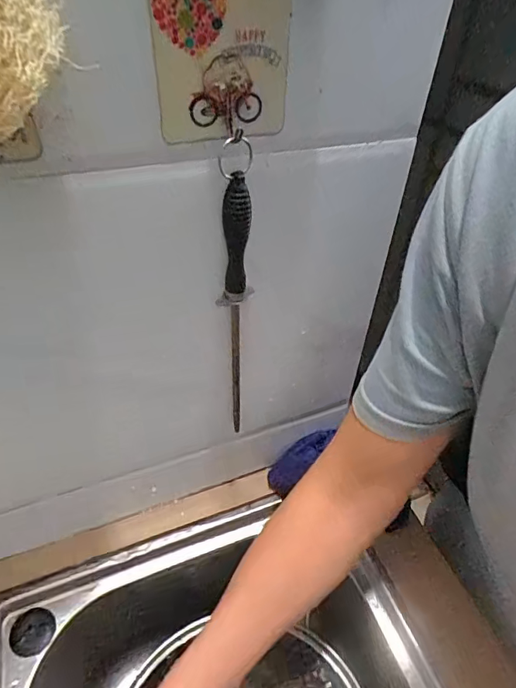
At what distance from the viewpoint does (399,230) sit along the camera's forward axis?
37.7cm

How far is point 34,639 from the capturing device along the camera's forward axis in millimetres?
449

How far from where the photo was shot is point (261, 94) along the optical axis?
260 mm

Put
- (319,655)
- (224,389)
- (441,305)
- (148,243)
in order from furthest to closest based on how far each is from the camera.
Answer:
1. (319,655)
2. (224,389)
3. (148,243)
4. (441,305)

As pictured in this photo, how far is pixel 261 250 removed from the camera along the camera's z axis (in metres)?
0.342

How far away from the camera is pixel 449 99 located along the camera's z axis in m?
0.312

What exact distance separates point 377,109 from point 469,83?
2.88 inches

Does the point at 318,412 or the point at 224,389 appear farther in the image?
the point at 318,412

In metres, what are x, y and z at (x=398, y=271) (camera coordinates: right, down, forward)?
(0.126, -0.066, 0.406)

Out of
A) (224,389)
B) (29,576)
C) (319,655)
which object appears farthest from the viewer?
(319,655)

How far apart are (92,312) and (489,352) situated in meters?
0.255

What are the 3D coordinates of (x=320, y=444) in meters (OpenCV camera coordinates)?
(0.074, 0.118, 0.543)

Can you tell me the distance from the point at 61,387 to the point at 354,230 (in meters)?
0.257

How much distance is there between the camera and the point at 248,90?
0.833 ft

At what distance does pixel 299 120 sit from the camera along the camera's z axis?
0.278m

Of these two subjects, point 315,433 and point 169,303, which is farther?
point 315,433

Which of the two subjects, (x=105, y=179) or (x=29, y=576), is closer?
(x=105, y=179)

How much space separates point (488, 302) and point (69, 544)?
46.2 cm

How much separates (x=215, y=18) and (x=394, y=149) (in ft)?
0.510

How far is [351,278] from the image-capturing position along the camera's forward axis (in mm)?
396

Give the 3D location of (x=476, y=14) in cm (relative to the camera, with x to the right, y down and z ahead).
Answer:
(13.7, -20.7, 27.8)

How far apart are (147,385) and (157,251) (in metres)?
0.118

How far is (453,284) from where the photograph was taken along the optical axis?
24.1cm
